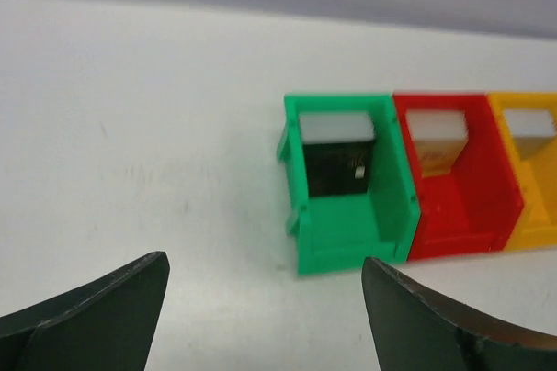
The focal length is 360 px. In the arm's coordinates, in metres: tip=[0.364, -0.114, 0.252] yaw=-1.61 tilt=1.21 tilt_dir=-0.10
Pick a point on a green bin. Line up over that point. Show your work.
Green bin: pixel (351, 194)
Where the gripper would land: (232, 307)
Error right in the image ≈ 0.133 m
Error up in the image ≈ 0.134 m
Image right, in the arm's axes = (cos(yaw), sin(yaw)) = (cos(-1.61), sin(-1.61)) = (-0.039, -0.999)
Image up, in the arm's axes = (-sin(yaw), cos(yaw)) = (0.999, -0.039)
Move = error right * image right + error up * image up = 0.133 * (-0.039, -0.999) + 0.134 * (0.999, -0.039) = (0.129, -0.138) m
Target = tip + move = (0.364, -0.114) + (0.129, -0.138) = (0.493, -0.252) m
Distance to move = sqrt(0.129^2 + (-0.138)^2) = 0.189 m
Already lined up (within 0.02 m)? 0.189 >= 0.02, so no
